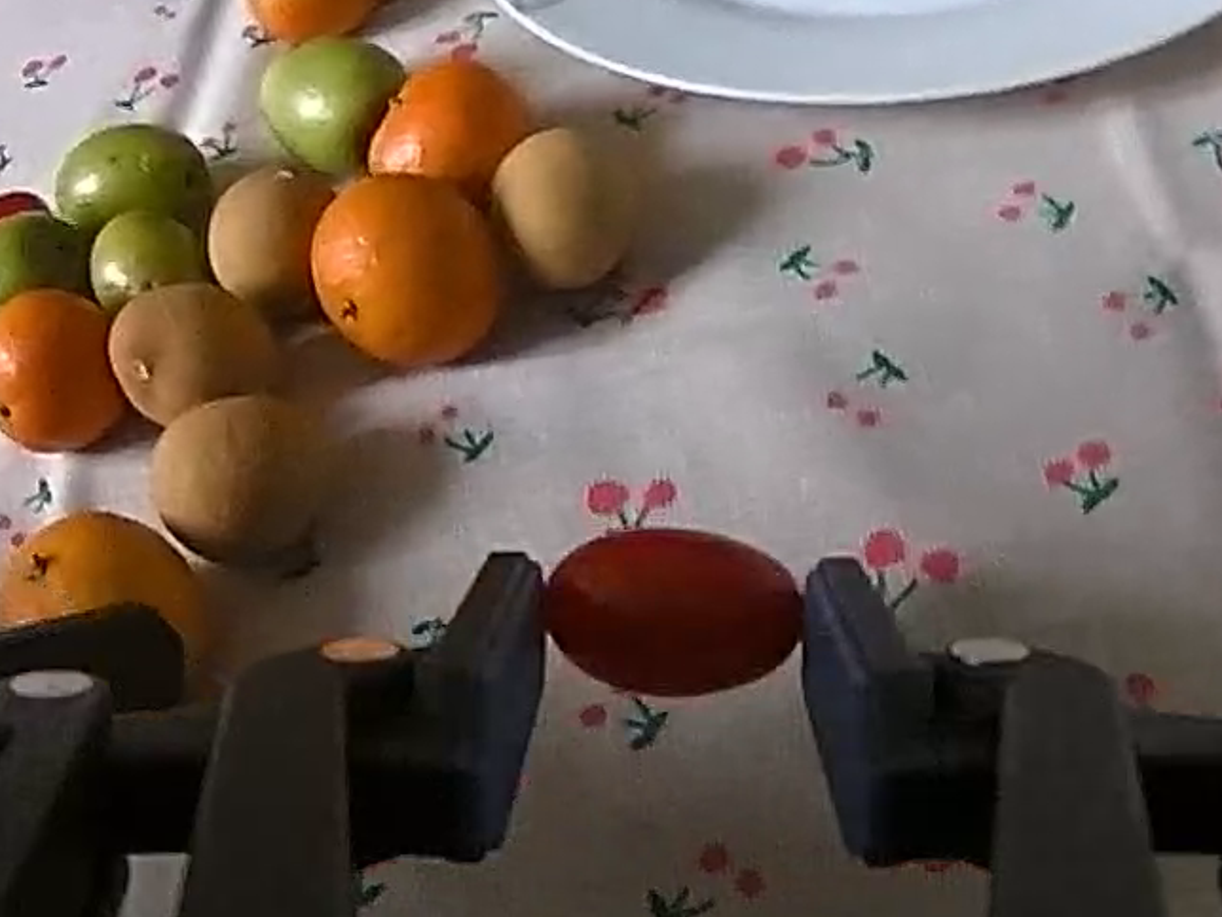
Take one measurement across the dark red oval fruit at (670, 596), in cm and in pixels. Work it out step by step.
Actual span ≈ 1.6 cm
Edges: (670, 530), (670, 697)
Apparent span = 697 - 530 = 167 px
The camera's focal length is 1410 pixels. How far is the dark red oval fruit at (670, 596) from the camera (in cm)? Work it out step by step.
Distance = focal length · actual span / apparent span = 1410 · 1.6 / 167 = 13.5 cm
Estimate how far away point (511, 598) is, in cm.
12.2
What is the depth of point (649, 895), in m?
0.168
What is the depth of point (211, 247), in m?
0.252
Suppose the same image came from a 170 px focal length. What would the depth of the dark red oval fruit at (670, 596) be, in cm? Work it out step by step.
Distance = focal length · actual span / apparent span = 170 · 1.6 / 167 = 1.6 cm
